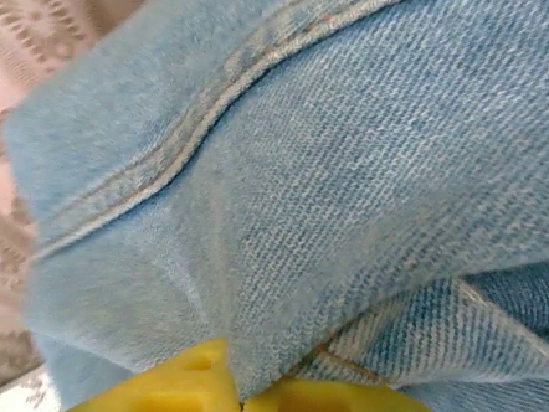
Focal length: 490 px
[request] What's the depth to point [490, 142]?
[reply] 6.8cm
[request] Range to point [1, 16]?
[reply] 23.1cm
[request] Say the depth of point [313, 207].
[reply] 7.6cm
